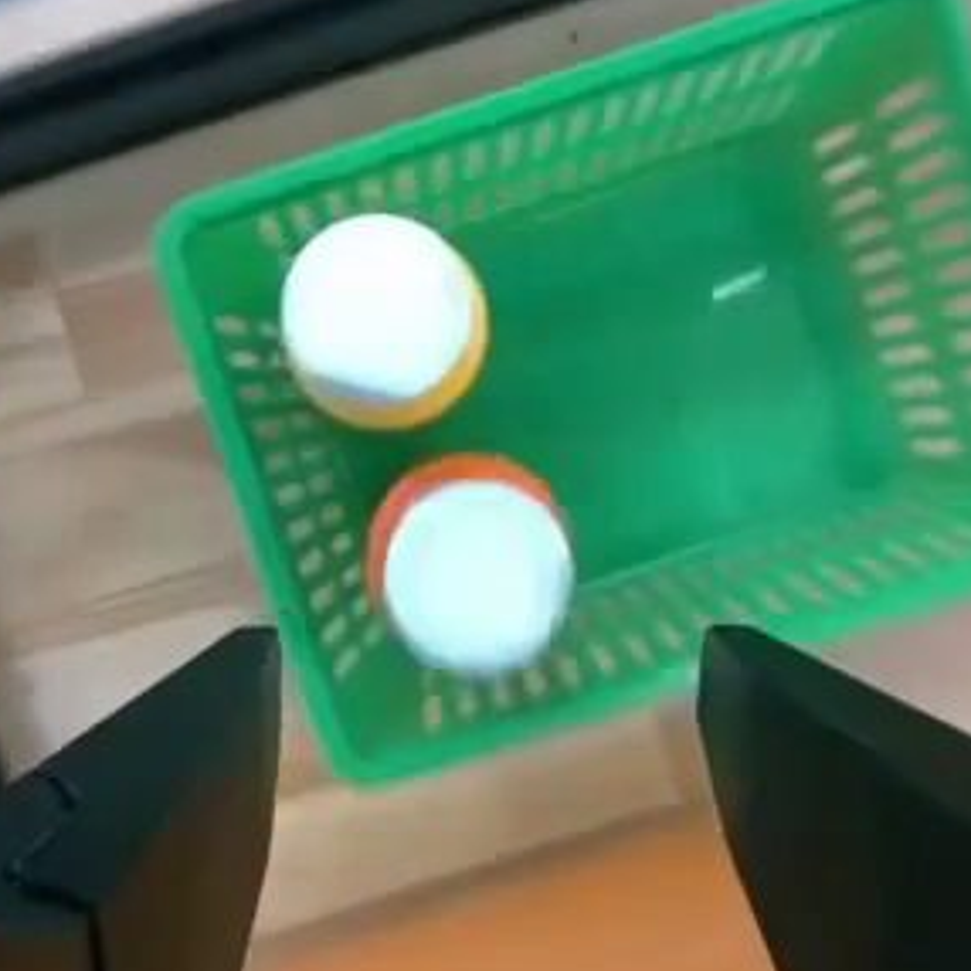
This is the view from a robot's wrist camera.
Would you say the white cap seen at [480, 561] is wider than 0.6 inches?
Yep.

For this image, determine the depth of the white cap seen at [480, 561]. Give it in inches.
Approx. 6.1 inches.

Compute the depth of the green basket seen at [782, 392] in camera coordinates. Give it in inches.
Approx. 9.9 inches.

